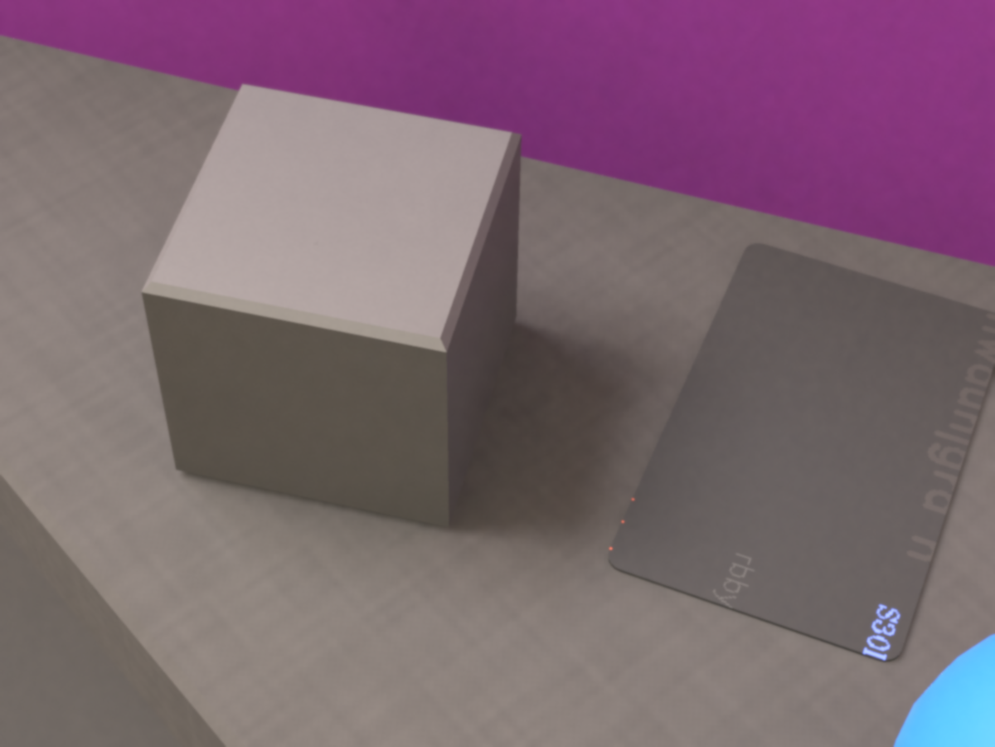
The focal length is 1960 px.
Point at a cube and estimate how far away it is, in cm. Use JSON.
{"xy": [338, 302], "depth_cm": 32.0}
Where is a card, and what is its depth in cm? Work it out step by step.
Pixel: (812, 451)
Opposite edges: (676, 400), (951, 492)
Apparent size = √((951 - 676)² + (492 - 400)²) = 290 px
True size ≈ 5.4 cm
Depth = focal length × true size / apparent size = 1960 × 5.4 / 290 = 36.5 cm
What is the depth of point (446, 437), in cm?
33.3
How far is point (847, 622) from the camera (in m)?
0.342
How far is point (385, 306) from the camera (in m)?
0.319
